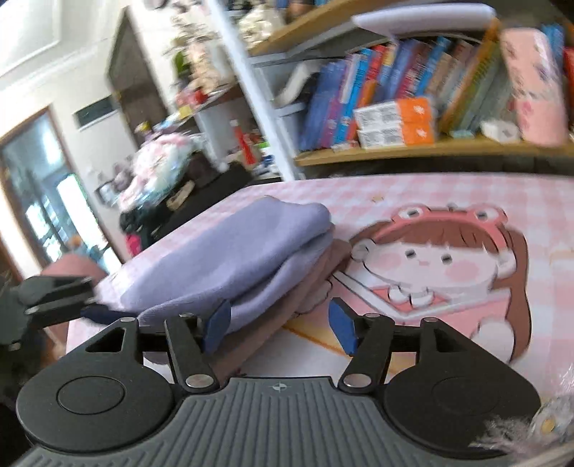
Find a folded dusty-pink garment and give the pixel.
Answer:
(316, 280)

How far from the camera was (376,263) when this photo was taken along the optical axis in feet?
0.787

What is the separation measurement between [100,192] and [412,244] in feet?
9.111

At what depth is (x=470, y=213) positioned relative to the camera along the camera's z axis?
0.781ft

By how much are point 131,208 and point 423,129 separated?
78.6 centimetres

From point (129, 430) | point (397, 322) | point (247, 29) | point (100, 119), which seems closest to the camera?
point (129, 430)

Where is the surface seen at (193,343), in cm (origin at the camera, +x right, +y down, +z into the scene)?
(-2.5, 3.1, 7.4)

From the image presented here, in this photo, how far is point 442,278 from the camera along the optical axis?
0.185m

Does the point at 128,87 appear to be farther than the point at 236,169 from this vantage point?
Yes

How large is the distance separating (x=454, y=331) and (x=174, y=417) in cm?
8.6

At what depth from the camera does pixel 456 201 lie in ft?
0.889

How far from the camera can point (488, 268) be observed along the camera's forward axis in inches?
6.61

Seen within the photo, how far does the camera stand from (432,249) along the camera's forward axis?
0.220 meters

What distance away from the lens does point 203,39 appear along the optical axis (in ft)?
1.818

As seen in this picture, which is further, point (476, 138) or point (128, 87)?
point (128, 87)

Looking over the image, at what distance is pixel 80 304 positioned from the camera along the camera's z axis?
0.168 metres

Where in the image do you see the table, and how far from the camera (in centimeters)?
(448,194), 29.3 centimeters

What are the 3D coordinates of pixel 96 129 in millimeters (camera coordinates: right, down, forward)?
(-1830, -1117, 2088)

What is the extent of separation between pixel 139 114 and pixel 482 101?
2.364m
